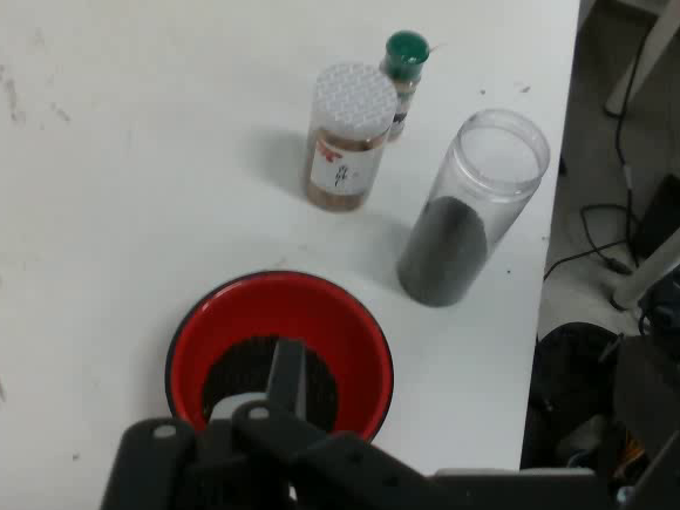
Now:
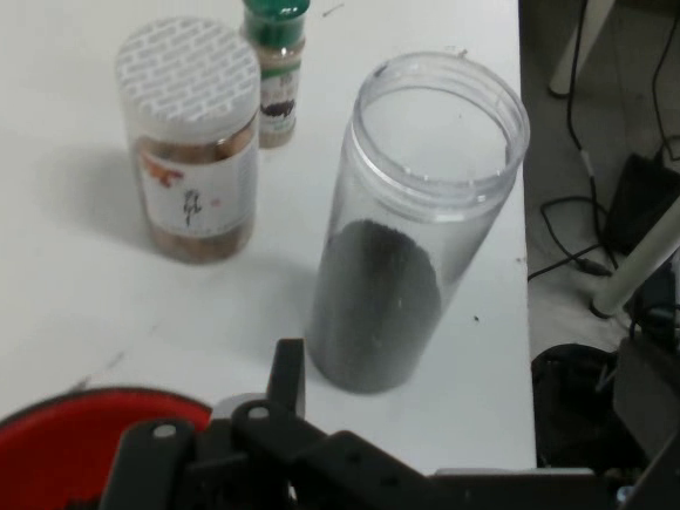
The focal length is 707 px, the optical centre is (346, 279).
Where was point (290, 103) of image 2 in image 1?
[403, 114]
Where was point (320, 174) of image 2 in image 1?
[416, 163]
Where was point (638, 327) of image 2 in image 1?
[647, 320]
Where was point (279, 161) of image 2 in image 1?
[391, 151]
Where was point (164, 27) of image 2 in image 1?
[343, 67]
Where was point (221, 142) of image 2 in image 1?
[368, 140]
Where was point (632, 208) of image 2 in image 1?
[660, 220]
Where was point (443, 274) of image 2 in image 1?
[490, 237]
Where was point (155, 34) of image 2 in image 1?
[337, 71]
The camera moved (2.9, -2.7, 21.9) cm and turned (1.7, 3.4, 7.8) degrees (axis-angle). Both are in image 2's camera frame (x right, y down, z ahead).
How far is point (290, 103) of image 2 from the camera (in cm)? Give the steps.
Match in image 1: (403, 114)
Lens distortion: small
With the camera's turn undone = (403, 114) rotated by (-1.7, -3.4, -7.8) degrees = (340, 133)
Shift in x = 340 - 290 = 50 px
Pixels from centre = 340 - 346 = -6 px
Depth = (focal length * move right - pixels from centre * move ahead) / shift = (707 * 2.9 - (-6) * 21.9) / 50 = (2050.3 - (-131.4)) / 50 = 2181.7 / 50 = 43.6 cm
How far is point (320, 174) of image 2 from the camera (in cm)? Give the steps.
Match in image 1: (416, 163)
Lens distortion: small
With the camera's turn undone = (416, 163) rotated by (-1.7, -3.4, -7.8) degrees = (359, 179)
Shift in x = 359 - 320 = 39 px
Pixels from centre = 359 - 346 = 13 px
Depth = (focal length * move right - pixels from centre * move ahead) / shift = (707 * 2.9 - 13 * 21.9) / 39 = (2050.3 - 284.7) / 39 = 1765.6 / 39 = 45.3 cm
